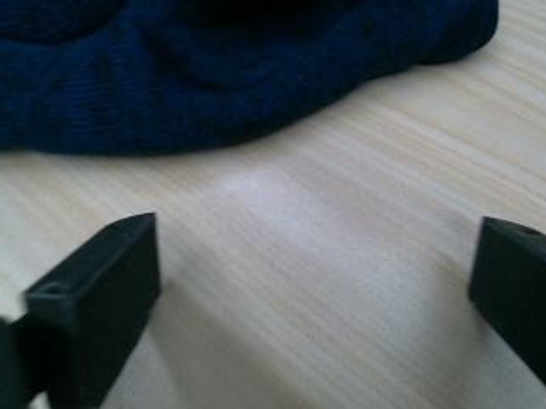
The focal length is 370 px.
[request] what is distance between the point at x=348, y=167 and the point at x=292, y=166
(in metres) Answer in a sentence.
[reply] The real-world distance between the point at x=348, y=167 and the point at x=292, y=166 is approximately 0.018 metres.
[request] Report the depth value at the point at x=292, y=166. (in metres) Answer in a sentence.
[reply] In camera coordinates, the point at x=292, y=166 has a depth of 0.122 metres.
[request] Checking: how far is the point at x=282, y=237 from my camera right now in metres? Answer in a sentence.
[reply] The distance from the camera to the point at x=282, y=237 is 0.111 metres.
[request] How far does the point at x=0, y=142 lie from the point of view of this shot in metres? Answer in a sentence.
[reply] The estimated depth of the point at x=0, y=142 from the camera is 0.122 metres.
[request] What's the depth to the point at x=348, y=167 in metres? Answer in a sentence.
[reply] The distance from the camera to the point at x=348, y=167 comes out to 0.121 metres.
